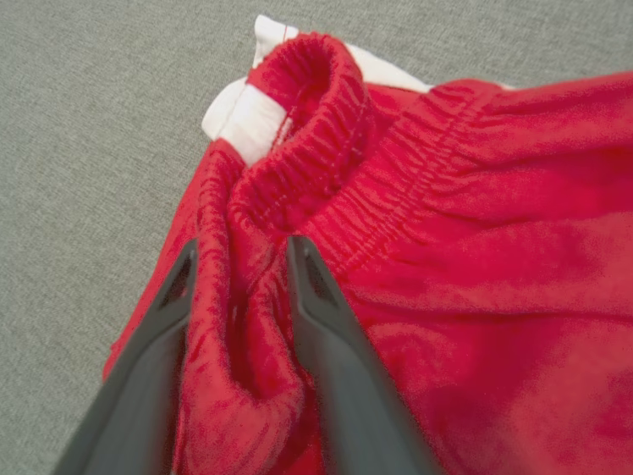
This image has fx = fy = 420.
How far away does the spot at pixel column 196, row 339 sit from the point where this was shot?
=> Approx. 72 mm.
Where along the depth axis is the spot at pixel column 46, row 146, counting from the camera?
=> Approx. 172 mm.
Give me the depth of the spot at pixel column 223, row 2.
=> Approx. 186 mm.
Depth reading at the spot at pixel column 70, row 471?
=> Approx. 50 mm.
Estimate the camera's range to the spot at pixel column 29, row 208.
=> Approx. 163 mm.
